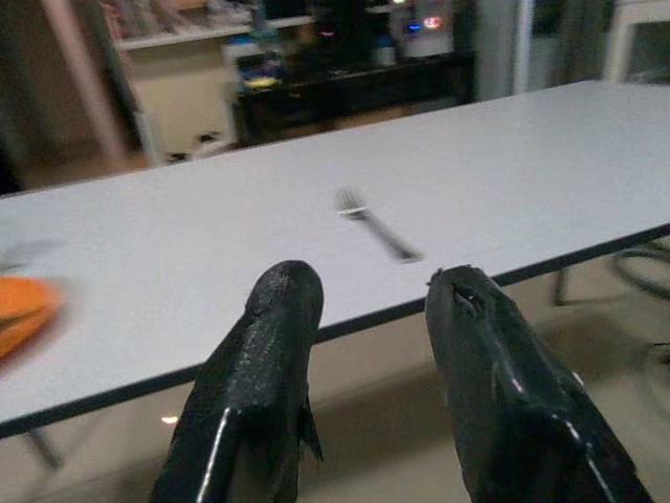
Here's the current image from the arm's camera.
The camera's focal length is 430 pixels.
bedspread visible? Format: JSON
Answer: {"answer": false}
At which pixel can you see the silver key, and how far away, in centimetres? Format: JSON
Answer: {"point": null, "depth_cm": null}
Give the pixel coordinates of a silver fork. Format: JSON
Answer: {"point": [375, 222]}
